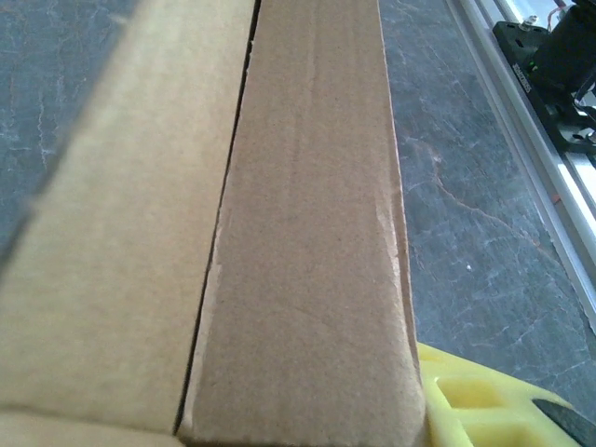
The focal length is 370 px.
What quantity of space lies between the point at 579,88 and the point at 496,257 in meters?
0.225

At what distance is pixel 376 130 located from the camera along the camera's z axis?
8.7 cm

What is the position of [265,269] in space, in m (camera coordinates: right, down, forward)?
(-0.005, 0.008, 0.065)

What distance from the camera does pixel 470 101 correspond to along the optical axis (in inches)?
13.73

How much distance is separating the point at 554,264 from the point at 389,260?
256 mm

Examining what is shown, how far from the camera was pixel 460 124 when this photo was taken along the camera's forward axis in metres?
0.328

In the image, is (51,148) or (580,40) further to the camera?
(580,40)

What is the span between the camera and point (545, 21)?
0.452m

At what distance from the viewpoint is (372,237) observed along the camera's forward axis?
7.2cm

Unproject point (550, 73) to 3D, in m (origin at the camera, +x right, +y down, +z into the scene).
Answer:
(0.254, -0.149, 0.358)

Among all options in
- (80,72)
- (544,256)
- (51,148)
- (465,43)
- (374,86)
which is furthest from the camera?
(465,43)

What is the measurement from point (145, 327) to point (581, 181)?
1.227 ft

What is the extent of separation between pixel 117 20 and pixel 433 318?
35.8 centimetres

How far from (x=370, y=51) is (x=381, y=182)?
0.152ft

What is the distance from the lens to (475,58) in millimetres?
393

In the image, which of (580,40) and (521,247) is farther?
(580,40)

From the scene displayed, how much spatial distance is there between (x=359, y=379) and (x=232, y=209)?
0.123 feet

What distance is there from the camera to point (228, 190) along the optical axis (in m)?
0.072

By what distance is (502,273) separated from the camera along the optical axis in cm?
24.9

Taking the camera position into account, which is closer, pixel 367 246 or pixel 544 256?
pixel 367 246

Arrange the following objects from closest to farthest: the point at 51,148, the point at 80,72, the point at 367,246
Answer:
the point at 367,246 < the point at 51,148 < the point at 80,72

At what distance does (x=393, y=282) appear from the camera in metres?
0.068

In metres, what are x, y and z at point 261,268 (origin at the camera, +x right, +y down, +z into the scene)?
(-0.006, 0.008, 0.065)
